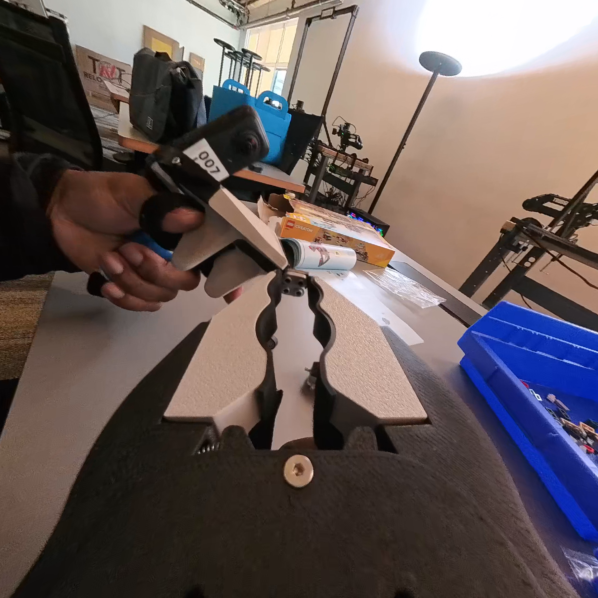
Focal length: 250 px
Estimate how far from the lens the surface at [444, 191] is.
2601 mm
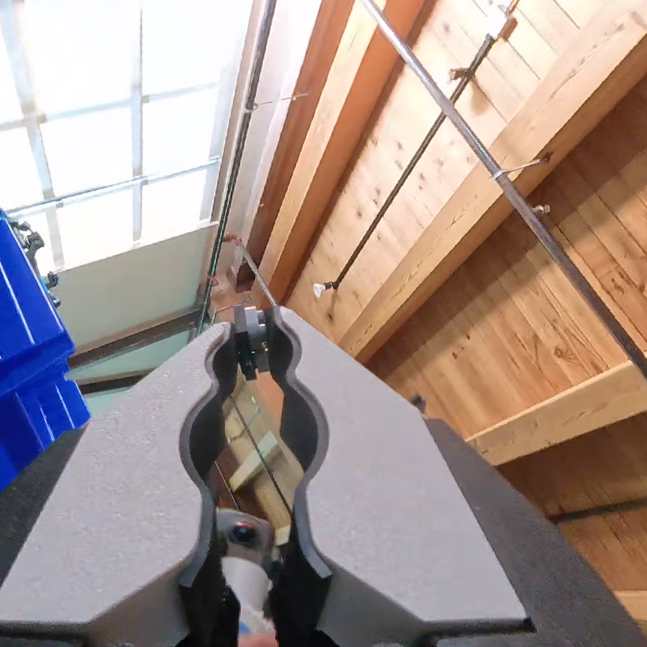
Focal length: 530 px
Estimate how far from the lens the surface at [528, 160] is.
2685 mm
